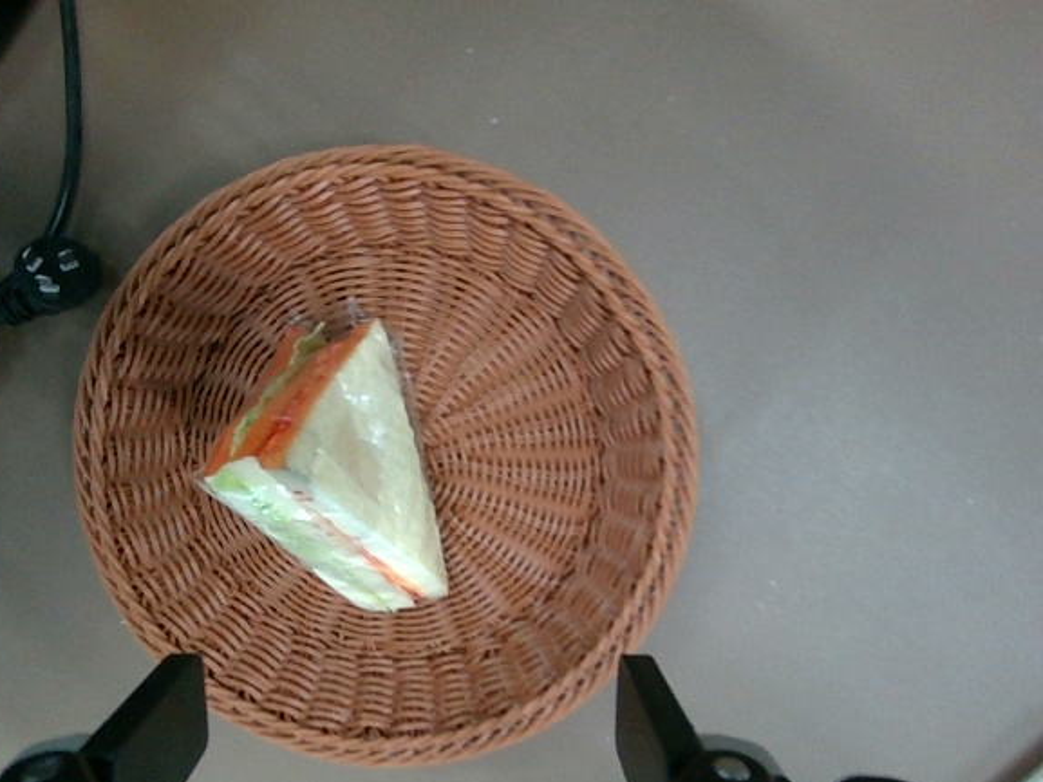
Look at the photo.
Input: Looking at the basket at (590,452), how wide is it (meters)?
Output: 0.289m
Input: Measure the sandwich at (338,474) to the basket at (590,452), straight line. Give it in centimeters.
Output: 14.4cm
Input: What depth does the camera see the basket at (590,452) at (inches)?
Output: 14.2in
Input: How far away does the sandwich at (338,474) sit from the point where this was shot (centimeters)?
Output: 26.9cm
